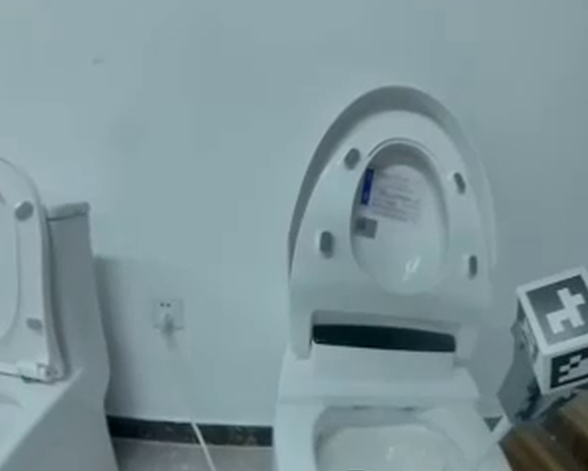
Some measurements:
Operator: What's the range from the camera to the surface at (x=386, y=259)? Reply in plain English.
Robot: About 24.2 inches from the camera.
Operator: Of the surface at (x=410, y=464) and the surface at (x=259, y=279), which lies nearer to the camera? Reply in plain English.
Robot: The surface at (x=410, y=464) is the nearer one.
Operator: Tell me the distance from the viewpoint to the surface at (x=354, y=165). Reply in plain English.
Robot: Somewhere near 23.0 inches.
